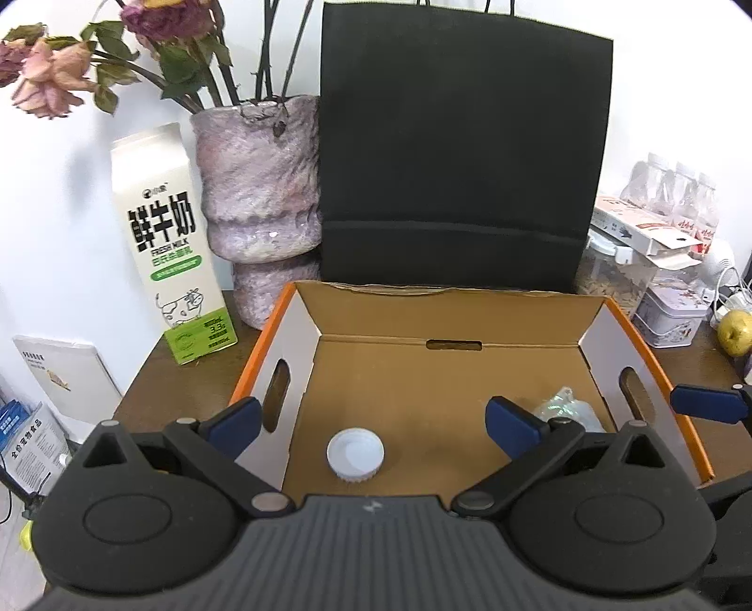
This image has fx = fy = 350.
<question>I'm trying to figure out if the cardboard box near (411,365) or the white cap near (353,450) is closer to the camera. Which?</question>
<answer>the white cap</answer>
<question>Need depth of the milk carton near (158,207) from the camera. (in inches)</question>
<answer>9.7 inches</answer>
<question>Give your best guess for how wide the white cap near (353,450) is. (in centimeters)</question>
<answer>4.1 centimeters</answer>
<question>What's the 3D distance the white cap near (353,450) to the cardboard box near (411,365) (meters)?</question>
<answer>0.118 meters</answer>
